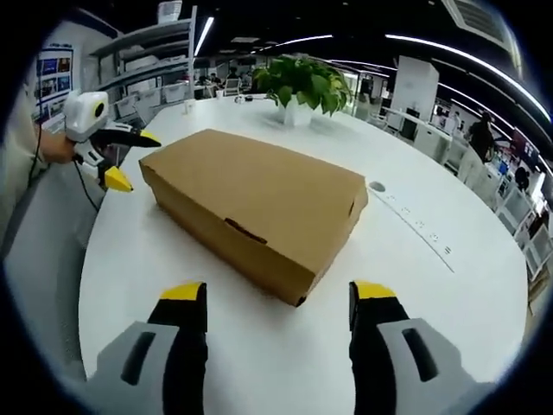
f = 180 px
I'd like the distance from the camera to point (362, 245).
a) 132 millimeters
b) 240 millimeters
c) 790 millimeters
d) 435 millimeters
b)
Depth to point (416, 254), please.
a) 352 millimeters
b) 140 millimeters
c) 222 millimeters
c)
Tell me the distance from the viewpoint to point (237, 265).
a) 388 millimeters
b) 134 millimeters
c) 272 millimeters
d) 191 millimeters
d)
Compute the depth of point (416, 228) in camera coordinates.
a) 266 millimeters
b) 172 millimeters
a)
